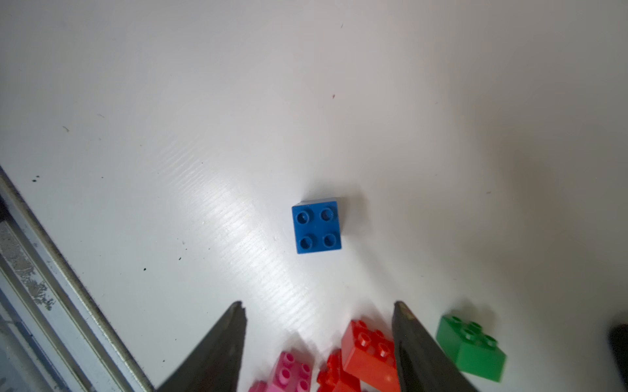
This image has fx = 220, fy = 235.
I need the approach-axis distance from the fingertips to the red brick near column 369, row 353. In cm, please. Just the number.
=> 3.4
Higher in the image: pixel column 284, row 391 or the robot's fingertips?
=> the robot's fingertips
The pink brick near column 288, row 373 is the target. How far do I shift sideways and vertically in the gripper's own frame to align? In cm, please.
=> left: 2.5 and down: 10.8
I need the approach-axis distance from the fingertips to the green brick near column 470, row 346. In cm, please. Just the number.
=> 3.2
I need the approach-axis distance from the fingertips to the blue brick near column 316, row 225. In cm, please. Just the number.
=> 6.4
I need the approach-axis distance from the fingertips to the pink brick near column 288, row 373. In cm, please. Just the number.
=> 3.2
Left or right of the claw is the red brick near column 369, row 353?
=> right
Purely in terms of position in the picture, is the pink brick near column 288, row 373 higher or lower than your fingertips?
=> lower
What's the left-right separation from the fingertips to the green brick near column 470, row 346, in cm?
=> right: 10.6
